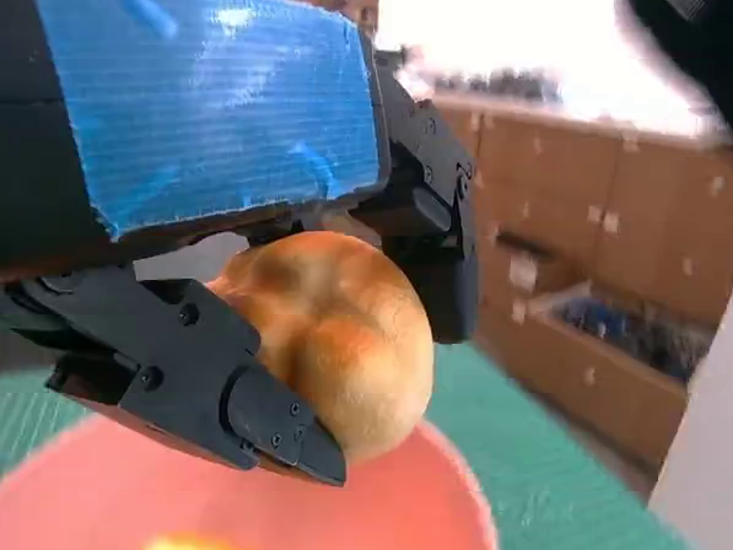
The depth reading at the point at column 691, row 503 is 0.78 m.
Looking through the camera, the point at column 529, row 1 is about 1.87 m away.
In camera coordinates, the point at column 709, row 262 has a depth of 1.27 m.
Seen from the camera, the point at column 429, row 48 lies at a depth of 2.35 m.
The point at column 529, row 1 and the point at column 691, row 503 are 1.81 m apart.
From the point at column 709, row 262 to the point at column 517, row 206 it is 0.64 m.
